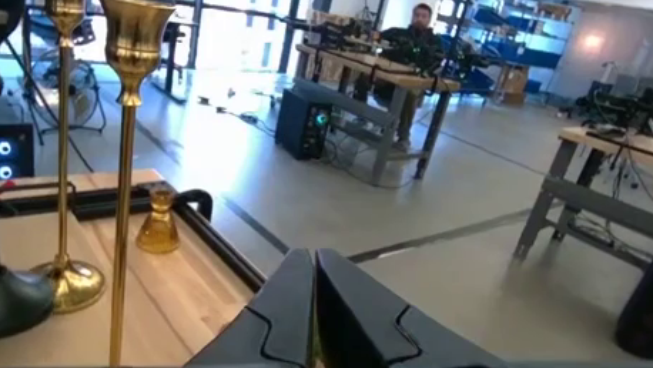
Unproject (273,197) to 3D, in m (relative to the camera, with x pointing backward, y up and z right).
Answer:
(-3.046, -0.090, -0.359)

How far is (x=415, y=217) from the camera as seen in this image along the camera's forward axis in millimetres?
3237

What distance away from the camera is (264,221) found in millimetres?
2700

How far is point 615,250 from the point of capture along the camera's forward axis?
8.968 ft

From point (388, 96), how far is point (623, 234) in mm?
1819

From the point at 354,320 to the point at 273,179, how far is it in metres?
3.280

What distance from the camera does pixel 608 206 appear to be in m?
2.627

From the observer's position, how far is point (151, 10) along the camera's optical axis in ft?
0.576

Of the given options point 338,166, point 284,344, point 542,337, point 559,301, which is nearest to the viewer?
point 284,344

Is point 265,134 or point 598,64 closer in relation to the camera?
point 265,134

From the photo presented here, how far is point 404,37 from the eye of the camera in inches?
147.83

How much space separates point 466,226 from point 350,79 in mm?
1570

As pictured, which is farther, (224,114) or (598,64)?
(598,64)

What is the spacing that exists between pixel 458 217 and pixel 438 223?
0.832 feet

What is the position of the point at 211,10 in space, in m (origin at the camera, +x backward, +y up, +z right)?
(-4.991, 1.892, -1.259)

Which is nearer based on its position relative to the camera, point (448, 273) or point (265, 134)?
point (448, 273)

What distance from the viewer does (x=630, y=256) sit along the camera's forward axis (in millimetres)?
2667

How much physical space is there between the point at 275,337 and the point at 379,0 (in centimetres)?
490.3

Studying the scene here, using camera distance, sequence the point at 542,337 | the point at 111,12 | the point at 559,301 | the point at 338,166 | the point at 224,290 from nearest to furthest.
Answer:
the point at 111,12 → the point at 224,290 → the point at 542,337 → the point at 559,301 → the point at 338,166

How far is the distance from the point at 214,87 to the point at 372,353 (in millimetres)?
5289

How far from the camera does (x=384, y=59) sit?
381.3 cm

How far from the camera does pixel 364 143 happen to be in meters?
3.780

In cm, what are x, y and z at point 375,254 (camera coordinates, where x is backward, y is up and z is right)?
(-263.2, -39.5, 26.8)
